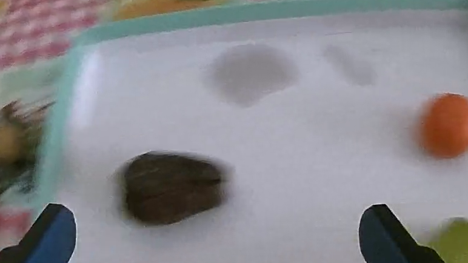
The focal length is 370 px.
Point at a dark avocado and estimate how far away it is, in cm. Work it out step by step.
Position in the image: (173, 188)
Edges: (120, 187), (224, 192)
Size in pixels = sqrt((224 - 120)**2 + (192 - 187)**2) = 104 px
Actual size ~ 5.0 cm
Distance = focal length * actual size / size in pixels = 370 * 5.0 / 104 = 17.8 cm
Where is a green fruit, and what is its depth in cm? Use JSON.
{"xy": [462, 246], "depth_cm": 12.8}
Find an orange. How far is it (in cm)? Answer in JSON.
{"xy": [449, 126], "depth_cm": 16.5}
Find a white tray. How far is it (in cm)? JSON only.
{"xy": [277, 9], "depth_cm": 23.0}
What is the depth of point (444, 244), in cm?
13.6
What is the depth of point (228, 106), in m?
0.22
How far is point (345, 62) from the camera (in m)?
0.23
